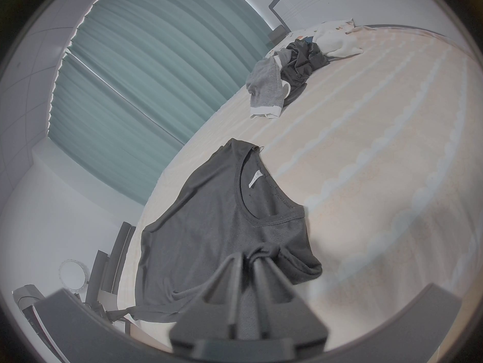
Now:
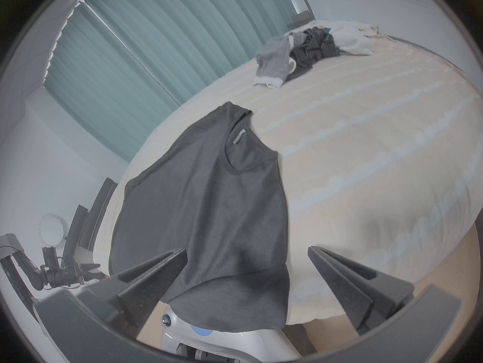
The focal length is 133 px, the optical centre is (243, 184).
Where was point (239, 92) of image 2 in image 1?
[238, 127]
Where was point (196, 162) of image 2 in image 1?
[209, 216]
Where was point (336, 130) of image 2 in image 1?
[361, 165]
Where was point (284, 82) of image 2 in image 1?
[282, 108]
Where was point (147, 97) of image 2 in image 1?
[150, 141]
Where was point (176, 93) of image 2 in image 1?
[177, 132]
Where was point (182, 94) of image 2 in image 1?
[184, 132]
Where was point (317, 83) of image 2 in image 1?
[320, 102]
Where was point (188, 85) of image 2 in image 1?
[187, 123]
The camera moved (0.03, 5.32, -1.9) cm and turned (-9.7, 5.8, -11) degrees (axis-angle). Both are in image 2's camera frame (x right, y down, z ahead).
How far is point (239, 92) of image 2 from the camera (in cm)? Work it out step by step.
Same point in image 1: (238, 127)
Lens distortion: too large to triangulate
Estimated depth ≈ 41.6 cm
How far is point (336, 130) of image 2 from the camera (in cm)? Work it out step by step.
Same point in image 1: (361, 165)
Lens distortion: too large to triangulate
Estimated depth ≈ 14.8 cm
